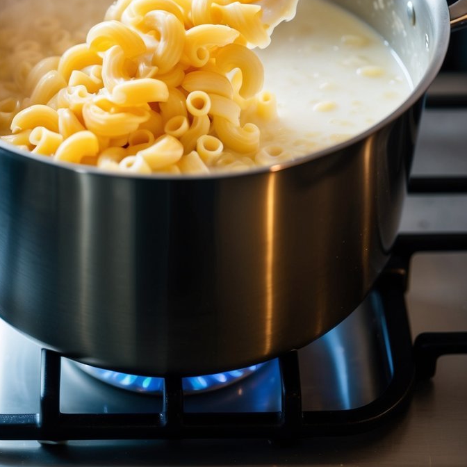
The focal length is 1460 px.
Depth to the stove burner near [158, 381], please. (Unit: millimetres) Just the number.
623
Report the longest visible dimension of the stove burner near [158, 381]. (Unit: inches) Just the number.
2.9
